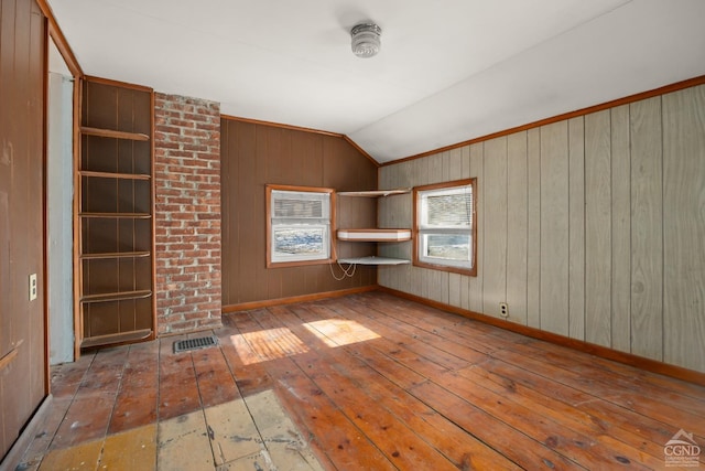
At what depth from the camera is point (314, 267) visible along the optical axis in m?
4.76

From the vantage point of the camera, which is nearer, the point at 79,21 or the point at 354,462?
the point at 354,462

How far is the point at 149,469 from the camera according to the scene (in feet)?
4.98

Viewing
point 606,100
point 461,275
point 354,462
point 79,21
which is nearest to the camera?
point 354,462

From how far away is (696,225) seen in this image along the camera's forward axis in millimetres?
2301

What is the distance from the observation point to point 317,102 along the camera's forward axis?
3.61 m

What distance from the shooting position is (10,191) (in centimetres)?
159

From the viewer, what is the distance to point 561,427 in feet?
5.99

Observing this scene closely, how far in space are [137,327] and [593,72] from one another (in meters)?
4.66

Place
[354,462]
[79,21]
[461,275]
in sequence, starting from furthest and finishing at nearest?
[461,275], [79,21], [354,462]

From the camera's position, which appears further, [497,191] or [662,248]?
[497,191]

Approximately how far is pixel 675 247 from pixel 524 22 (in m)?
2.01

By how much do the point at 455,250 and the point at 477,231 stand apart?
0.48m

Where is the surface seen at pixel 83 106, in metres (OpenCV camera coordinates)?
(-2.52, -1.21, 2.97)

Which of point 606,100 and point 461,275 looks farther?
point 461,275

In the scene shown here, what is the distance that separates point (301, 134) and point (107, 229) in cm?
262

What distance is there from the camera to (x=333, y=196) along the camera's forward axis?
487 centimetres

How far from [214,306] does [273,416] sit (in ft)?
6.48

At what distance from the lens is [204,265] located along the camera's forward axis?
3523mm

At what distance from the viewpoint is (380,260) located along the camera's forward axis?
473cm

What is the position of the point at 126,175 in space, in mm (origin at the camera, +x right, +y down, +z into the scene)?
(-2108, -554, 2951)

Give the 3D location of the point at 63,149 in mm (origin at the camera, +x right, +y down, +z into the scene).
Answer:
(-2448, -728, 2684)

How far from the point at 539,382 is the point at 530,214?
1.67 meters
